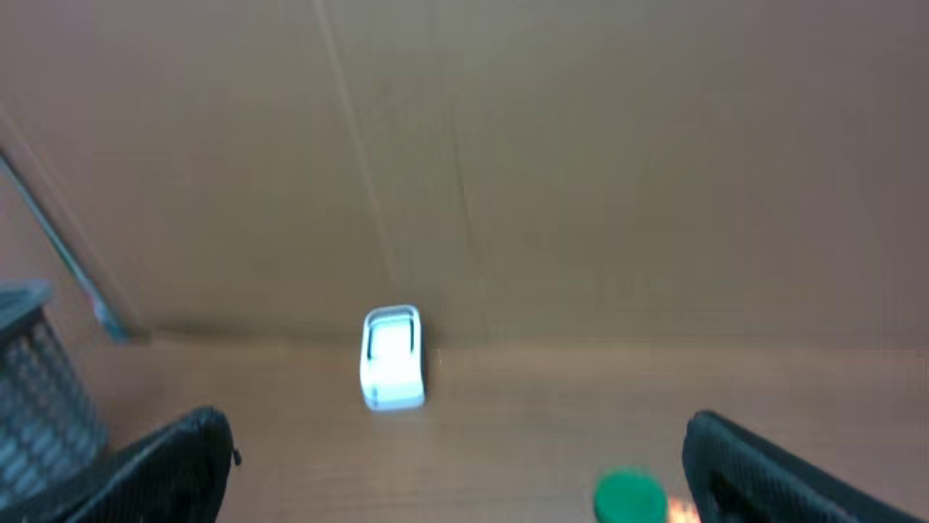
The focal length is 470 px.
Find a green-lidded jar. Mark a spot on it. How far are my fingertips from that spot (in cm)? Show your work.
Where the fingertips would meet: at (459, 432), depth ≈ 9.5 cm
Green-lidded jar: at (630, 500), depth ≈ 43.1 cm
Forward = object depth − fingertip depth = 43.1 − 9.5 = 33.6 cm
Right of the fingertips ≈ 15.7 cm
Down from the fingertips ≈ 18.7 cm
Distance = √(forward² + right² + down²) = √(33.6² + 15.7² + 18.7²) = 41.5 cm
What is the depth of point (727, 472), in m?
0.079
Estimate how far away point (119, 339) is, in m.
1.028
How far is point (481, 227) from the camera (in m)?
0.682
